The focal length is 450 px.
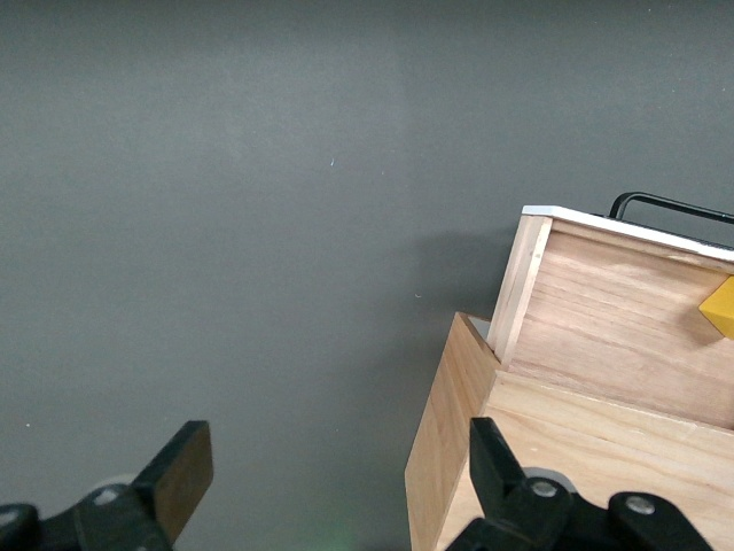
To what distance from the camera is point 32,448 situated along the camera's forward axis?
0.653m

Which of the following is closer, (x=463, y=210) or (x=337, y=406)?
(x=463, y=210)

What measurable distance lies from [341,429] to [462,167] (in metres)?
0.400

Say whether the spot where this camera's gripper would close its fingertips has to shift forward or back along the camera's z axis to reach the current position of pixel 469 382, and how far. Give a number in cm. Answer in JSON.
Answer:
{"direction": "forward", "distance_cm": 29.9}

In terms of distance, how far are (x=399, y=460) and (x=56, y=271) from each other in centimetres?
54.5

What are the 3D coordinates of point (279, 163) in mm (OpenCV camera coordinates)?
(-115, -148, 561)

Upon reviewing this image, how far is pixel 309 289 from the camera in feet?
1.955

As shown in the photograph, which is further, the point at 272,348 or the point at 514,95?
the point at 272,348

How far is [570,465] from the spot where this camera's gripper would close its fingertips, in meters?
0.333

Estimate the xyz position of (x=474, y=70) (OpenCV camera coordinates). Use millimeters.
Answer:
(125, -253, 534)

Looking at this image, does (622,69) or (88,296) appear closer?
(622,69)

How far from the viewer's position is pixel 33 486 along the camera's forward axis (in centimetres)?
66.8

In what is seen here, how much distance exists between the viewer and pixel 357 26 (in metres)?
0.526

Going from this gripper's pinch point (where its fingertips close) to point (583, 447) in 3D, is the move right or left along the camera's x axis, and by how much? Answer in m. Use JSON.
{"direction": "right", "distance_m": 0.205}

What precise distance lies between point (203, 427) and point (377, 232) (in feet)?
1.480

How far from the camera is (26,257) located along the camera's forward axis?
1.941 ft

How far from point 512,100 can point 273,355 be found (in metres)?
0.453

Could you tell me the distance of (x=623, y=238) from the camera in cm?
40.1

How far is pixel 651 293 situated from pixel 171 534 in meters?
0.480

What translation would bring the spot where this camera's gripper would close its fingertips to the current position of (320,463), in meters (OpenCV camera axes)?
(-0.063, 0.207, 0.488)

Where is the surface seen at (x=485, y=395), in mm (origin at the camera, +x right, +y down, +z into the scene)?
(106, 106, 408)

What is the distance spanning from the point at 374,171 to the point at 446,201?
0.327 feet

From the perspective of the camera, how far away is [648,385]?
0.470 meters

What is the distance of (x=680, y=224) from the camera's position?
1.872 ft

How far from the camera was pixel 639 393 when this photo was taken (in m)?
0.472
